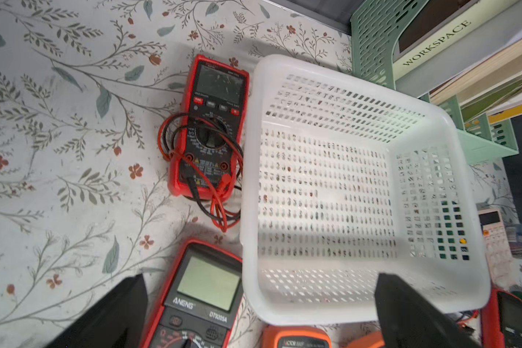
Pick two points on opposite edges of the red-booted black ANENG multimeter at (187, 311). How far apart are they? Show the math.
Real span ≈ 8.2 cm
Opposite edges: (158, 300), (232, 328)
Span in the image = √((232 - 158)² + (328 - 300)²) = 79 px
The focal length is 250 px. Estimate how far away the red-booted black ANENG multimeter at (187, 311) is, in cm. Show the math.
Depth = focal length × real span / span in the image = 250 × 8.2 / 79 = 25.9 cm
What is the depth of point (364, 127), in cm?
40.8
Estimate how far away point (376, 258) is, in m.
0.389
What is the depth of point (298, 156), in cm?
38.8
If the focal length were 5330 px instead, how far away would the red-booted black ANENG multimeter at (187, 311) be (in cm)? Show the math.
Depth = focal length × real span / span in the image = 5330 × 8.2 / 79 = 553.2 cm
